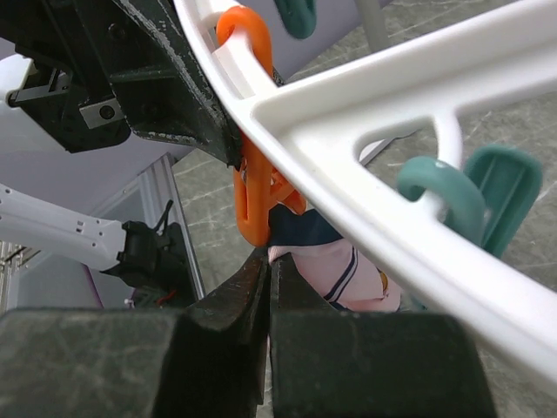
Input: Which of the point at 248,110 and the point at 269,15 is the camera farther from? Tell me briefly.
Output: Farther: the point at 269,15
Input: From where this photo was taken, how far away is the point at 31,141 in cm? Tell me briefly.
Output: It's roughly 25.8 cm from the lens.
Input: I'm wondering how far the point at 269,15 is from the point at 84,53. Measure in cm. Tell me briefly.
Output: Around 56.2 cm.
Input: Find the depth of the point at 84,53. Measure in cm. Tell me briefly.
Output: Looks like 15.3 cm.
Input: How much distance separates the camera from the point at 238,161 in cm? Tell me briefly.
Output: Estimated at 10.6 cm.
